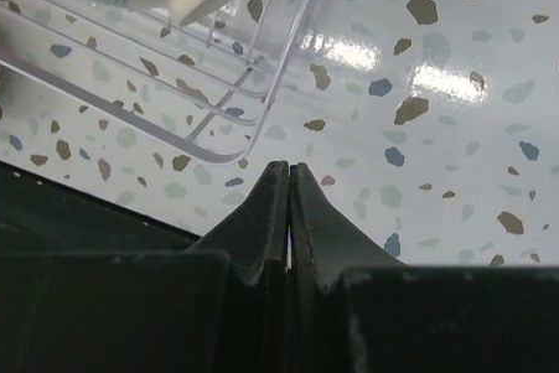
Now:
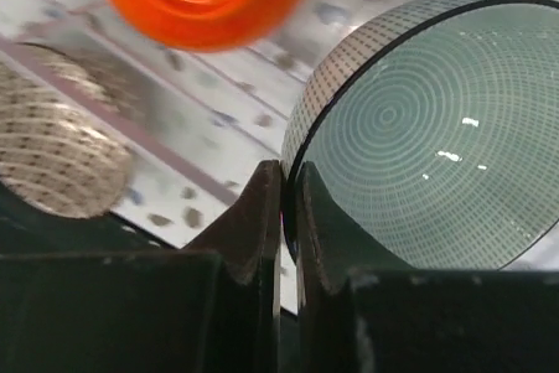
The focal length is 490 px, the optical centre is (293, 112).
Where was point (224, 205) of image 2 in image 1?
[83, 130]
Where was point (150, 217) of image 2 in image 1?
[32, 158]
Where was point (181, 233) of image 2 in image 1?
[58, 167]
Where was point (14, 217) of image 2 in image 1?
out of view
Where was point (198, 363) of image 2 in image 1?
on the gripper
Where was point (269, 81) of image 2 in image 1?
[85, 6]
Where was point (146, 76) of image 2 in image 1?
out of view
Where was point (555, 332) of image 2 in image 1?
on the gripper
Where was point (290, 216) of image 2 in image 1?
on the gripper
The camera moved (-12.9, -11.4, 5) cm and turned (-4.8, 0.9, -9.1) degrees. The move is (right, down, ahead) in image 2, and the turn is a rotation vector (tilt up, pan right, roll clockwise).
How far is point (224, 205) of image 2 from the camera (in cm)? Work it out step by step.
Match in image 1: (83, 130)
Lens distortion: small
Without the rotation = (83, 130) rotated by (4.8, -0.9, 9.1) degrees = (76, 55)
Shift in y = 55 - 205 = -150 px
Pixels from centre = 55 - 112 = -57 px
Depth = (focal length × move down - pixels from centre × move ahead) / shift = (490 × (-11.4) - (-57) × 5) / (-150) = (-5586 - (-285)) / (-150) = -5301 / (-150) = 35.3 cm
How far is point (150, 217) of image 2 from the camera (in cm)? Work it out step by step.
Match in image 1: (32, 158)
Lens distortion: small
Without the rotation = (32, 158) rotated by (4.8, -0.9, 9.1) degrees = (22, 74)
Shift in y = 74 - 217 = -143 px
Pixels from centre = 74 - 112 = -38 px
Depth = (focal length × move down - pixels from centre × move ahead) / shift = (490 × (-11.4) - (-38) × 5) / (-143) = (-5586 - (-190)) / (-143) = -5396 / (-143) = 37.7 cm
